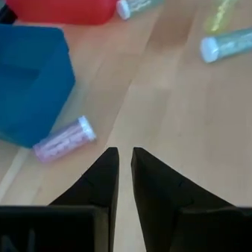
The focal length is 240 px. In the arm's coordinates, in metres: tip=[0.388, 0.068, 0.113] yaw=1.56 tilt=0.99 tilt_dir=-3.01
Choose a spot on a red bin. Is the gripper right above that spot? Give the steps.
Red bin: pixel (57, 4)
Where the gripper would land: (142, 222)
Offset right in the picture ~ -0.090 m
Offset up in the picture ~ 0.285 m
Picture right, in the arm's axes = (cos(yaw), sin(yaw)) = (cos(1.56), sin(1.56)) = (0.011, 1.000)
Picture up, in the arm's axes = (-sin(yaw), cos(yaw)) = (-1.000, 0.011)
Move = offset right * picture right + offset up * picture up = -0.090 * (0.011, 1.000) + 0.285 * (-1.000, 0.011) = (-0.286, -0.087) m
Target = tip + move = (0.388, 0.068) + (-0.286, -0.087) = (0.102, -0.019) m
Distance to move = sqrt((-0.286)**2 + (-0.087)**2) = 0.299 m
Lined up (within 0.02 m)? 0.299 >= 0.02, so no
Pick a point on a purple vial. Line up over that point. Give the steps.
Purple vial: pixel (64, 139)
Where the gripper would land: (142, 222)
Offset right in the picture ~ -0.069 m
Offset up in the picture ~ 0.076 m
Picture right, in the arm's axes = (cos(yaw), sin(yaw)) = (cos(1.56), sin(1.56)) = (0.011, 1.000)
Picture up, in the arm's axes = (-sin(yaw), cos(yaw)) = (-1.000, 0.011)
Move = offset right * picture right + offset up * picture up = -0.069 * (0.011, 1.000) + 0.076 * (-1.000, 0.011) = (-0.077, -0.068) m
Target = tip + move = (0.388, 0.068) + (-0.077, -0.068) = (0.311, 0.000) m
Distance to move = sqrt((-0.077)**2 + (-0.068)**2) = 0.103 m
Lined up before moving (within 0.02 m)? 0.103 >= 0.02, so no
